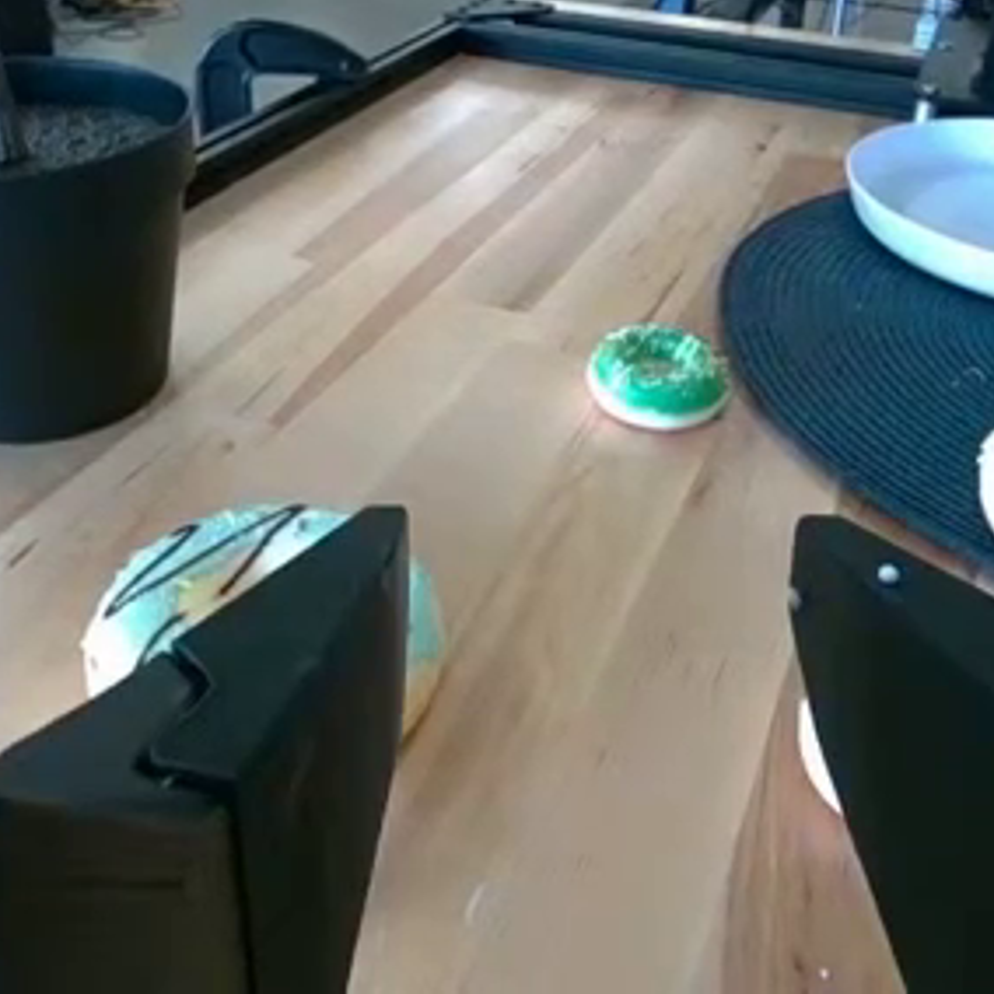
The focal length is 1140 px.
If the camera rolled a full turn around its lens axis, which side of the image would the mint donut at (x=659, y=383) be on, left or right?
right
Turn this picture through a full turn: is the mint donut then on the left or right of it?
right
